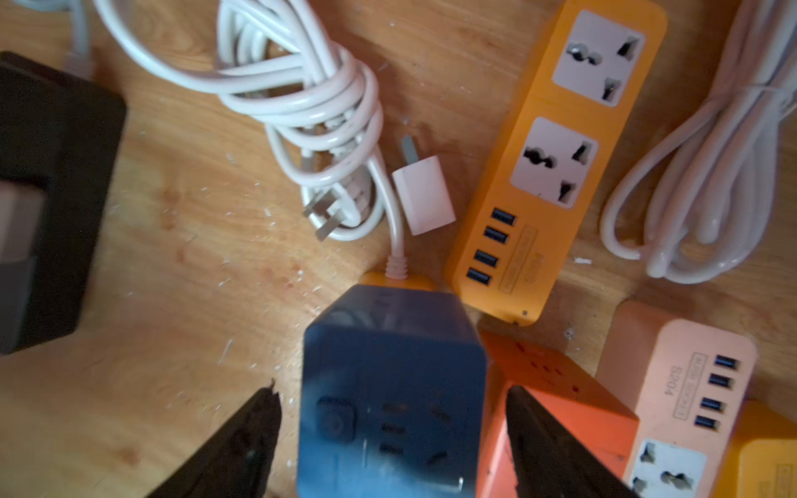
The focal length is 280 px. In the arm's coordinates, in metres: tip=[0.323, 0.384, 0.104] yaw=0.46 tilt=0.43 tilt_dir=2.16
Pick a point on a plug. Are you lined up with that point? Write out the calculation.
Plug: pixel (419, 180)
Where the gripper would land: (392, 402)
Error right in the image ≈ 0.010 m
Error up in the image ≈ 0.080 m
Image right, in the arm's axes = (cos(yaw), sin(yaw)) = (cos(0.46), sin(0.46)) = (0.896, 0.444)
Image up, in the arm's axes = (-sin(yaw), cos(yaw)) = (-0.444, 0.896)
Move = error right × image right + error up × image up = 0.010 × (0.896, 0.444) + 0.080 × (-0.444, 0.896) = (-0.027, 0.076) m
Target = tip + move = (0.323, 0.384) + (-0.027, 0.076) = (0.296, 0.460) m
Distance to move = √((-0.027)² + 0.076²) = 0.081 m
Lined up (within 0.02 m)? 0.081 ≥ 0.02, so no
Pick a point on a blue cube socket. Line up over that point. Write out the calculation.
Blue cube socket: pixel (394, 353)
Where the gripper would land: (392, 402)
Error right in the image ≈ 0.001 m
Error up in the image ≈ 0.018 m
Image right, in the arm's axes = (cos(yaw), sin(yaw)) = (cos(0.46), sin(0.46)) = (0.896, 0.444)
Image up, in the arm's axes = (-sin(yaw), cos(yaw)) = (-0.444, 0.896)
Move = error right × image right + error up × image up = 0.001 × (0.896, 0.444) + 0.018 × (-0.444, 0.896) = (-0.007, 0.017) m
Target = tip + move = (0.323, 0.384) + (-0.007, 0.017) = (0.316, 0.401) m
Distance to move = √((-0.007)² + 0.017²) = 0.018 m
Lined up before moving (within 0.02 m)? 0.018 < 0.02, so yes
